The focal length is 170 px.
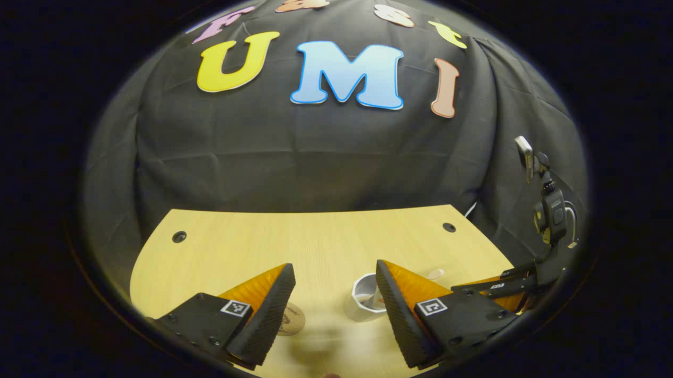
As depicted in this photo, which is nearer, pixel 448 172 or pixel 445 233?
pixel 445 233

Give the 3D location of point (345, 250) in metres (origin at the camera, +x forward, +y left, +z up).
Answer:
(0.419, -0.025, -0.186)

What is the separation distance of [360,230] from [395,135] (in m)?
0.45

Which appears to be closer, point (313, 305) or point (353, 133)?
point (313, 305)

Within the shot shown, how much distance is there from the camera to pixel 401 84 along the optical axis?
524 mm

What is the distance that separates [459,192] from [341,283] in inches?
35.58

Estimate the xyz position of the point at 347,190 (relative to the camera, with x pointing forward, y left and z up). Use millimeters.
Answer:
(733, -48, -7)

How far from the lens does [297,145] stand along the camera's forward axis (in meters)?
0.61

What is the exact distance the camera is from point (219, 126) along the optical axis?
0.50 metres

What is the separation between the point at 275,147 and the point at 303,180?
192 mm

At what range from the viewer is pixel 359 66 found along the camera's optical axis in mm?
480

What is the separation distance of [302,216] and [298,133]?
34.8 cm

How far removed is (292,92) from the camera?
0.52m

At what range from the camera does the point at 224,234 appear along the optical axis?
40.3cm

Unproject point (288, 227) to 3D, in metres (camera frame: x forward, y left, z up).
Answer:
(0.482, 0.145, -0.134)

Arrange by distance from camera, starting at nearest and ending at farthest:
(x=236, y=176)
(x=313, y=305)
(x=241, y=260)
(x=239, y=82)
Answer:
(x=313, y=305) → (x=241, y=260) → (x=239, y=82) → (x=236, y=176)

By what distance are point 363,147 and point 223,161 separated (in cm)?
57.9

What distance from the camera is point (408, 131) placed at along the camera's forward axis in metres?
0.63

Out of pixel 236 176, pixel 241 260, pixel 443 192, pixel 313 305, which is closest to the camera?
pixel 313 305

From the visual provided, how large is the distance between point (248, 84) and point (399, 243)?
829 millimetres

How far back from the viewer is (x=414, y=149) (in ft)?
2.20

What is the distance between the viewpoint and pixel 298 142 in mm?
609

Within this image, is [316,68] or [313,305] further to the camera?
[316,68]
